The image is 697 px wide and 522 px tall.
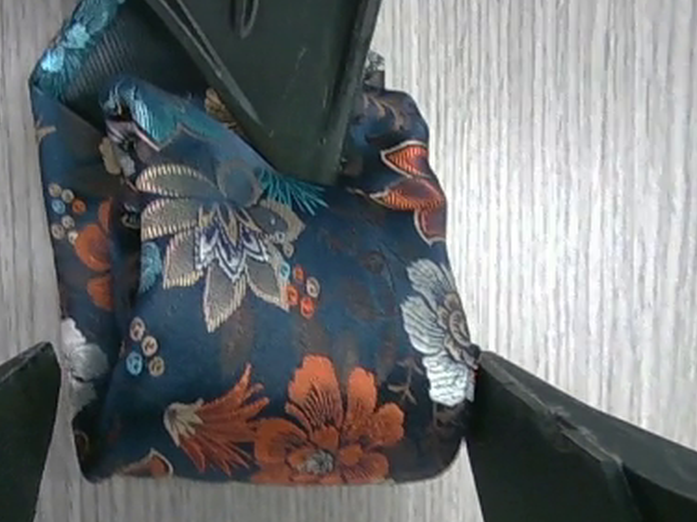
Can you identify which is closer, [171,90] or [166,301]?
[166,301]

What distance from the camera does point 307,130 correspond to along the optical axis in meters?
0.14

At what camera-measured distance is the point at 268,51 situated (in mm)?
131

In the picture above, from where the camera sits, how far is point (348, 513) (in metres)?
0.18

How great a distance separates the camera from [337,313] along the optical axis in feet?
0.42

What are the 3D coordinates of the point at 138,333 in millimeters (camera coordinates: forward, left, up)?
(119, 35, -12)

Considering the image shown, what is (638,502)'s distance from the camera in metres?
0.08

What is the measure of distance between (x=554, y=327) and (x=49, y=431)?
0.12m

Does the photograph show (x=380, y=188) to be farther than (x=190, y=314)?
Yes

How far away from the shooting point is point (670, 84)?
190 millimetres

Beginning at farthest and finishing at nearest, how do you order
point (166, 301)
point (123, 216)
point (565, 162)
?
point (565, 162) > point (123, 216) > point (166, 301)

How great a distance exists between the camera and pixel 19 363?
0.13m

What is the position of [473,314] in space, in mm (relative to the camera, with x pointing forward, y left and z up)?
(184, -30, -13)

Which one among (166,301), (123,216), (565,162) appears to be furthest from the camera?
(565,162)

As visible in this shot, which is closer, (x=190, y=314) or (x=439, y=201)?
(x=190, y=314)

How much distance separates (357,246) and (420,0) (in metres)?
0.07

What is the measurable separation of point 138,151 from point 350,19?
0.144 ft

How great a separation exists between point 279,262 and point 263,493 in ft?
0.24

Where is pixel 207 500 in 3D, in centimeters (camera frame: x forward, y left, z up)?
(17.5, 3.5, -5.9)

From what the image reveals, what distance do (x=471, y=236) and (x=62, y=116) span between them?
100 mm

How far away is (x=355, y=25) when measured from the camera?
0.413ft

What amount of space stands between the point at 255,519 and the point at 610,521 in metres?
0.11

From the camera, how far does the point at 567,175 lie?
0.19 meters
